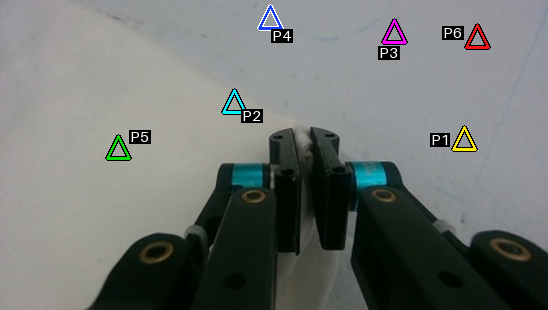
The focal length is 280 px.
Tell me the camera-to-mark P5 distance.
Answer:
135 millimeters.
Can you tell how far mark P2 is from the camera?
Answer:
136 millimeters.
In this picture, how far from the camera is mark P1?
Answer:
116 millimeters.
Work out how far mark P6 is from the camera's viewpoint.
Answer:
142 millimeters.
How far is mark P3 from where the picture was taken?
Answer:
149 millimeters.
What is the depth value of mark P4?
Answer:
164 millimeters.
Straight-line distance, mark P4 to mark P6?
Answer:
110 millimeters.
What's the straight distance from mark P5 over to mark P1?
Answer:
156 millimeters.
